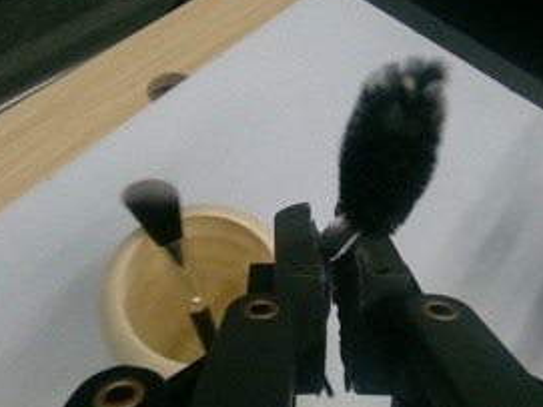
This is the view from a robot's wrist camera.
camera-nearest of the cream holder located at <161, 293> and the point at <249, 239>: The point at <249, 239>
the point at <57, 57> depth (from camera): 1283 mm
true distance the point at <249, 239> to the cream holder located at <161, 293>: 87 mm
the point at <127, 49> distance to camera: 454 mm
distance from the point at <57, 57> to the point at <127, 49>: 991 mm
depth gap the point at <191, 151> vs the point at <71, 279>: 68 mm
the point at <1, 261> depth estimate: 305 mm
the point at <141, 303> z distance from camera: 264 mm
